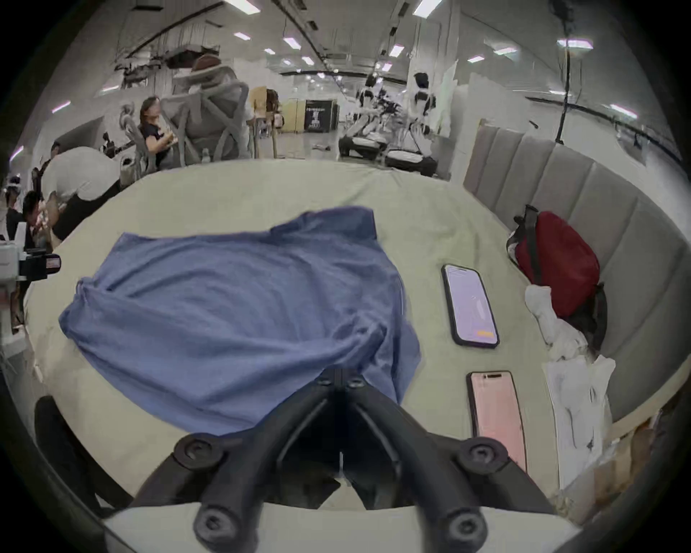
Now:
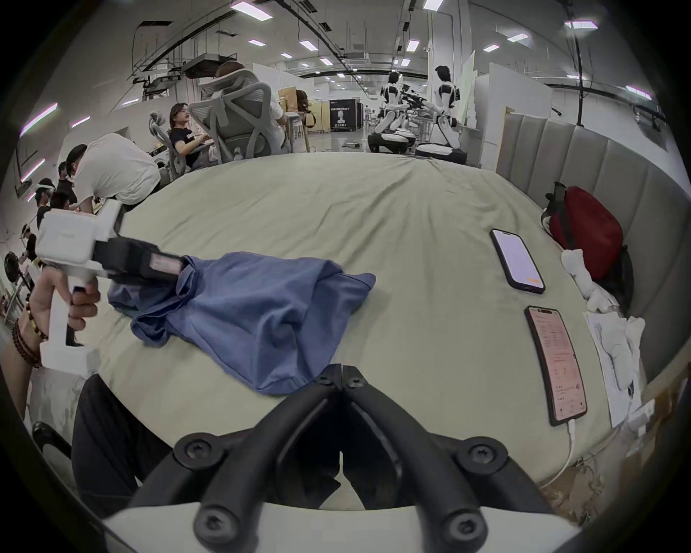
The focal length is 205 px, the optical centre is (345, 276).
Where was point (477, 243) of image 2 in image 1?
[424, 284]
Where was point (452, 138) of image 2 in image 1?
[424, 146]
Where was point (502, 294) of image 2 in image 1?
[440, 359]
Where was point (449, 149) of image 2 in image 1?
[420, 157]
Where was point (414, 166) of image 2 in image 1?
[373, 180]
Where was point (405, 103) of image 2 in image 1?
[380, 107]
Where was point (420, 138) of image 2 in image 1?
[392, 144]
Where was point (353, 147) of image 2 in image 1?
[323, 149]
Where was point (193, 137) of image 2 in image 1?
[163, 134]
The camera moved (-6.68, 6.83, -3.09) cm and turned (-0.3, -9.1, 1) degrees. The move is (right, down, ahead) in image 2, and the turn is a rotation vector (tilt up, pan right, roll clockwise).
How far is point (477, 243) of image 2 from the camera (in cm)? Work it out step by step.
Match in image 1: (424, 284)
Lens distortion: too large to triangulate
Depth ≈ 31.2 cm
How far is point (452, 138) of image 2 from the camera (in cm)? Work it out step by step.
Match in image 1: (424, 146)
Lens distortion: too large to triangulate
Depth ≈ 208.2 cm
